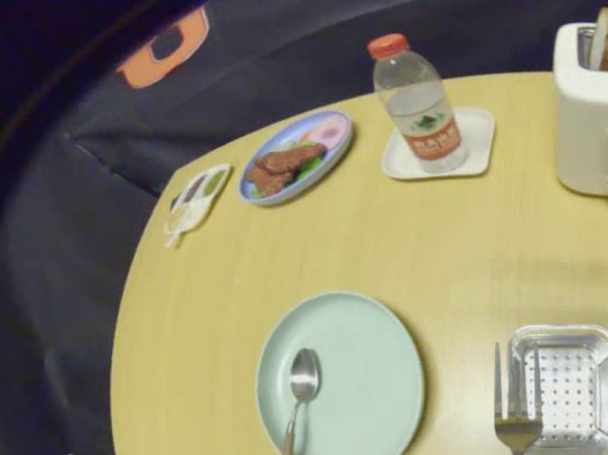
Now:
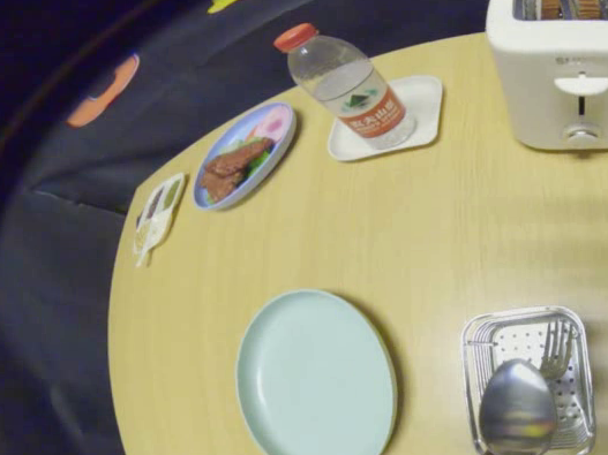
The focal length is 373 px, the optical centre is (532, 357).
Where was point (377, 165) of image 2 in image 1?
[427, 187]
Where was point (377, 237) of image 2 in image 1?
[422, 255]
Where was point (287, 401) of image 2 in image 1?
[307, 399]
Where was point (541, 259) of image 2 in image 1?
[572, 292]
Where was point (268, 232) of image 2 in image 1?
[311, 235]
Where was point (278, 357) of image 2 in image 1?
[305, 356]
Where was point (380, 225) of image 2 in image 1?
[425, 244]
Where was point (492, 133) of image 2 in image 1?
[537, 173]
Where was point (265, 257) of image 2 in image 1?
[306, 259]
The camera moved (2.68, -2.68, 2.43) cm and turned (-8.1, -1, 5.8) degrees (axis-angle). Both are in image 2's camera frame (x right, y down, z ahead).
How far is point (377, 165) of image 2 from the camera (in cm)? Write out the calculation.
Match in image 1: (427, 187)
Lens distortion: too large to triangulate
Depth ≈ 32.3 cm
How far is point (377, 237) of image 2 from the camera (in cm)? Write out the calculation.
Match in image 1: (422, 255)
Lens distortion: too large to triangulate
Depth ≈ 32.3 cm
